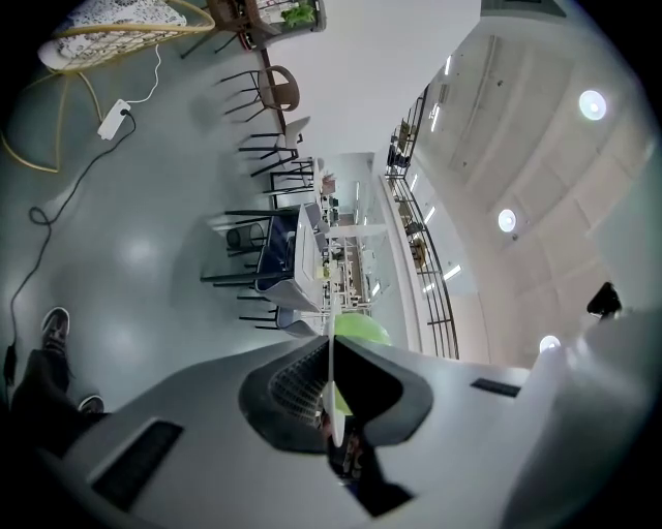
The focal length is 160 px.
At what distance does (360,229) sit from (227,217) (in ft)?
11.441

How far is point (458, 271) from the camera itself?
382.9 cm

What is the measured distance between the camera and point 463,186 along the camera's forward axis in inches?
165.23

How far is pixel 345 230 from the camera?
4.223m

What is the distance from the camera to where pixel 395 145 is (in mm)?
4096

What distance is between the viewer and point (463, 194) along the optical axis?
4.145m

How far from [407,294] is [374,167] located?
4084 millimetres

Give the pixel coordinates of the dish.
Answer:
(330, 378)

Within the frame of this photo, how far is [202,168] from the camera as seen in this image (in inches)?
36.97

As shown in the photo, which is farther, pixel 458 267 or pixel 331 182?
pixel 458 267

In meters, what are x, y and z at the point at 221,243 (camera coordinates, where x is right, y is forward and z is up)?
(-0.949, 1.213, 0.141)

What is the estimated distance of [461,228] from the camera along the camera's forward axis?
3.924 m

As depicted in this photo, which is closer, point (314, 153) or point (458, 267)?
point (314, 153)

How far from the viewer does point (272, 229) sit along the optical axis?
1312mm

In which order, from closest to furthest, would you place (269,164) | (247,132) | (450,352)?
(247,132) → (269,164) → (450,352)

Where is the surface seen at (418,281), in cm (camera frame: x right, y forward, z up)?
(209.5, 342.7, -53.0)

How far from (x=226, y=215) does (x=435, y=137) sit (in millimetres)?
7286

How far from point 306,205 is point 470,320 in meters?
4.652
